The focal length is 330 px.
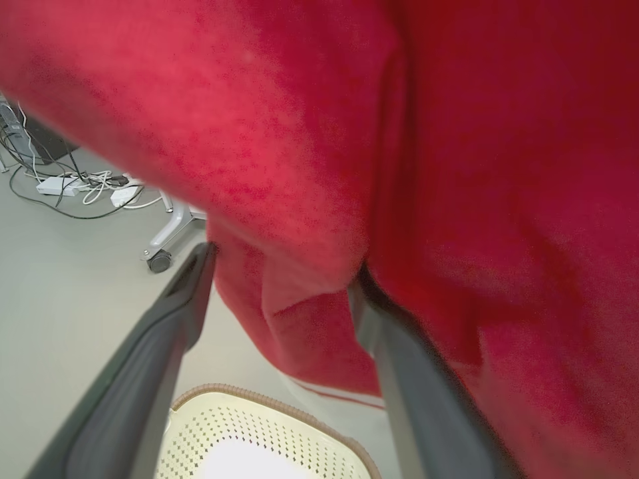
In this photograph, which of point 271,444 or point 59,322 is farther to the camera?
point 59,322

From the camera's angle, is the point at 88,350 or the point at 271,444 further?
the point at 88,350

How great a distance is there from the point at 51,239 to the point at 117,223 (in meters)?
0.225

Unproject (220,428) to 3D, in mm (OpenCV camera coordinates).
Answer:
(-155, 298, 494)

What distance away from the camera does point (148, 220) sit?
1.054 metres

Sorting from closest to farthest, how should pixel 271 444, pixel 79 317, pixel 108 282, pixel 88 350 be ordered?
1. pixel 271 444
2. pixel 88 350
3. pixel 79 317
4. pixel 108 282

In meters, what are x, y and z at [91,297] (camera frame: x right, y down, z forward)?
(-0.600, 0.152, 0.788)

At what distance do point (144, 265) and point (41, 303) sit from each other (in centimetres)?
28.1

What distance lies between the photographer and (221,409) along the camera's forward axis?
469 mm

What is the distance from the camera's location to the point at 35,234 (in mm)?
1019

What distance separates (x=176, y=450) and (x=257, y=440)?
0.405 feet

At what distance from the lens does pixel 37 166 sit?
140.0cm

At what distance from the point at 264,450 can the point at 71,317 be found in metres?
0.604

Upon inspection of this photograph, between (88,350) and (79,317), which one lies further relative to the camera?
(79,317)

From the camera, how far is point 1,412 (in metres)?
0.556

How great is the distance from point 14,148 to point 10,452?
5.007 ft

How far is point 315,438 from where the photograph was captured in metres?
0.421

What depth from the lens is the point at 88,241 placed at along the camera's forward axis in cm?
97.4

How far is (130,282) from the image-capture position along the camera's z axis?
827 mm

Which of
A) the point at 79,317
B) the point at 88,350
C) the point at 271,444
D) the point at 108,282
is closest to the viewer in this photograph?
the point at 271,444

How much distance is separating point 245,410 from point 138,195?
3.363 feet

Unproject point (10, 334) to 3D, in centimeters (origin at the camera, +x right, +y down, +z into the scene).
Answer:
(-76.0, 23.7, 69.9)

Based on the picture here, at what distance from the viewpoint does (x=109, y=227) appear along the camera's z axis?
3.380 ft
